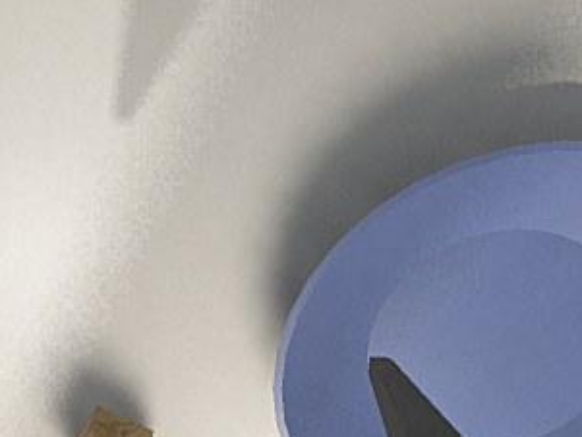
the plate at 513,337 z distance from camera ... 26.0 centimetres.
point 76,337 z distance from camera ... 24.3 centimetres.
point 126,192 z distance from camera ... 22.4 centimetres.
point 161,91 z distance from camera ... 21.3 centimetres.
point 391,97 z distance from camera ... 22.4 centimetres.
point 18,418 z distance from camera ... 25.3 centimetres.
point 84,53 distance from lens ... 20.6 centimetres.
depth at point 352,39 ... 21.5 centimetres.
